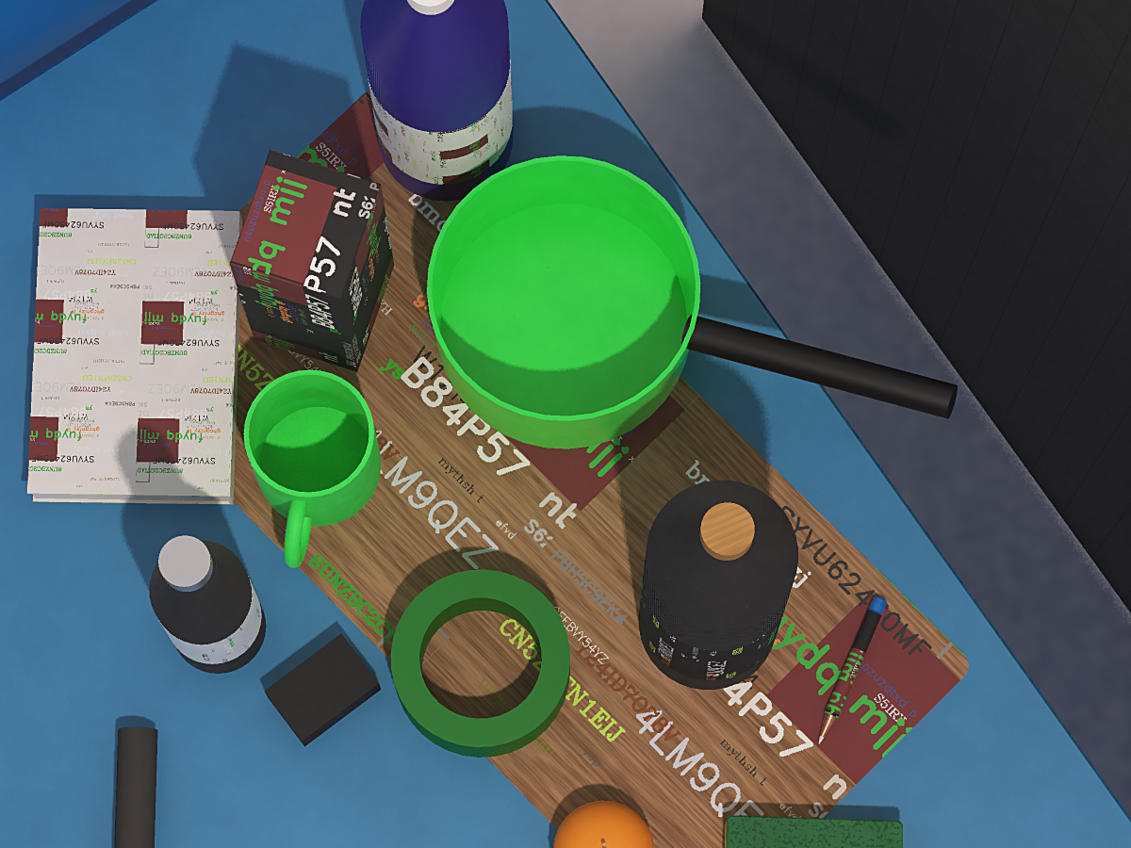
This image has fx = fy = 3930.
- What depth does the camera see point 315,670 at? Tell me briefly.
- 246 cm, roughly.
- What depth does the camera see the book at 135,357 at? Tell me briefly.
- 250 cm, roughly.
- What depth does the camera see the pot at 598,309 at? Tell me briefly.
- 253 cm, roughly.
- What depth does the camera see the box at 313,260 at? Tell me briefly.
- 235 cm, roughly.
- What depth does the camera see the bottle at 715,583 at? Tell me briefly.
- 223 cm, roughly.
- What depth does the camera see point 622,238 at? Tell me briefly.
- 254 cm, roughly.
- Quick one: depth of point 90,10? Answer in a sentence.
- The depth is 258 cm.
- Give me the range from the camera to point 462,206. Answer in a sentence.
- It's roughly 245 cm from the lens.
